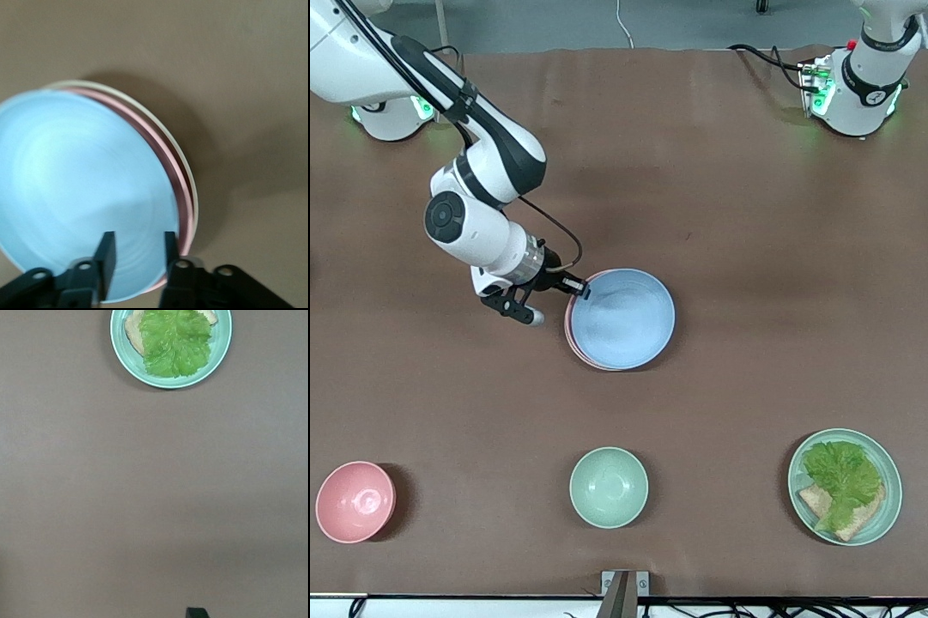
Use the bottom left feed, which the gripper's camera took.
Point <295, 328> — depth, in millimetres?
697 millimetres
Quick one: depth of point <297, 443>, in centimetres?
70.0 centimetres
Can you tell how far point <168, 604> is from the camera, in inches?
26.5 inches
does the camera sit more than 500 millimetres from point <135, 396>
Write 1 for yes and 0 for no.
1
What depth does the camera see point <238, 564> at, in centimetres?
68.9 centimetres
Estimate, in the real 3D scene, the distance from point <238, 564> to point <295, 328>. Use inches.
16.2 inches
